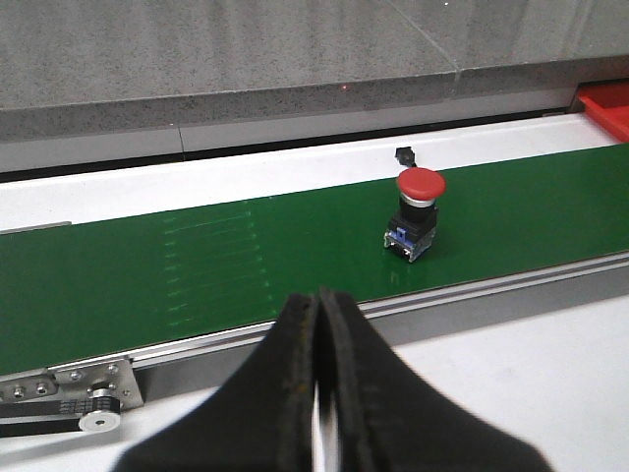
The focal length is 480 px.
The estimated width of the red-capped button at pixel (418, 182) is 3.7 cm.
